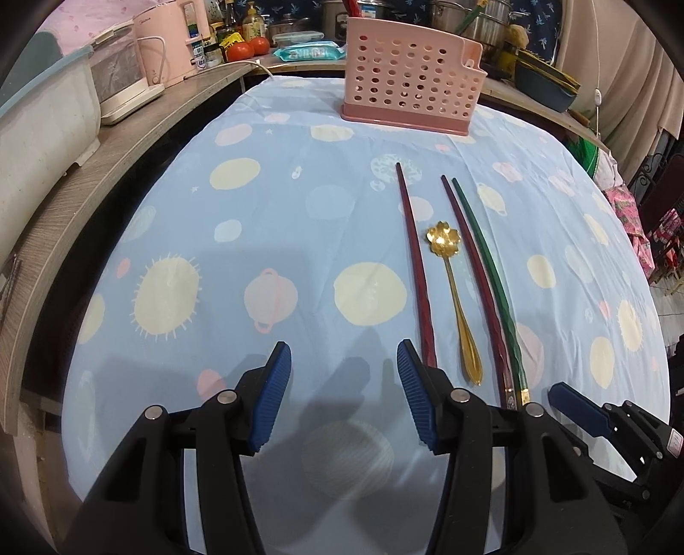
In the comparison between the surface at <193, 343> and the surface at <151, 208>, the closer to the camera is the surface at <193, 343>.
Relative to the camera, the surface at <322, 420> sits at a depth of 0.124m.
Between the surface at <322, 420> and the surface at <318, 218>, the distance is 0.143m.
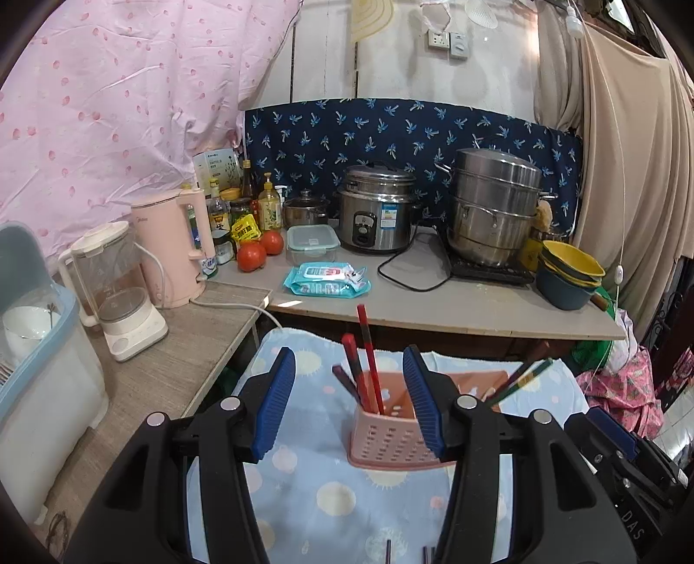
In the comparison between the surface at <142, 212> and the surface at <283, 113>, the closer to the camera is the surface at <142, 212>.
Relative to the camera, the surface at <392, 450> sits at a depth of 0.267m.
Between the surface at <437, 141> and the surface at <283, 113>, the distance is 0.615m.
